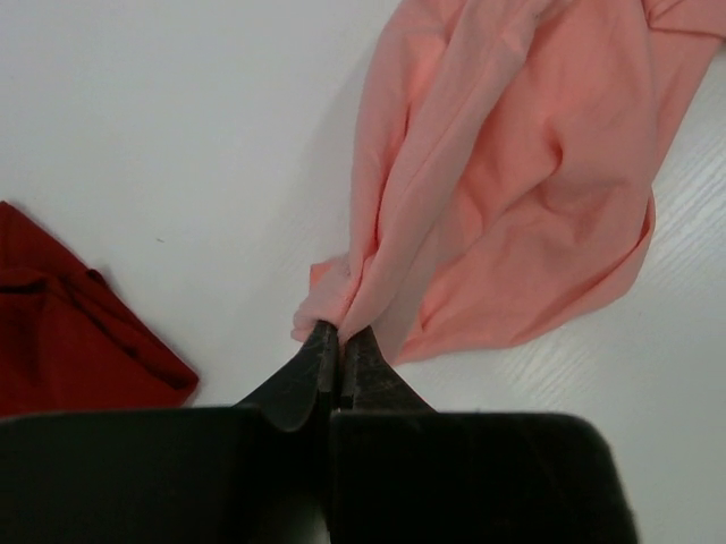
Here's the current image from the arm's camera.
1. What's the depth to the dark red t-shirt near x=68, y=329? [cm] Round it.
34 cm.
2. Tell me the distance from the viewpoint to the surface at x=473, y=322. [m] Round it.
Somewhere near 0.30 m.
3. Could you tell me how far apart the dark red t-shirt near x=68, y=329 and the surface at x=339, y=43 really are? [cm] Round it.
approx 30 cm
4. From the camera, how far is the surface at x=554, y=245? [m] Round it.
Estimated at 0.28 m.
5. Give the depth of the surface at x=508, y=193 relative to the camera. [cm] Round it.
Roughly 27 cm from the viewpoint.
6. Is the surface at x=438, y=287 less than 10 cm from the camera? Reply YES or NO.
NO
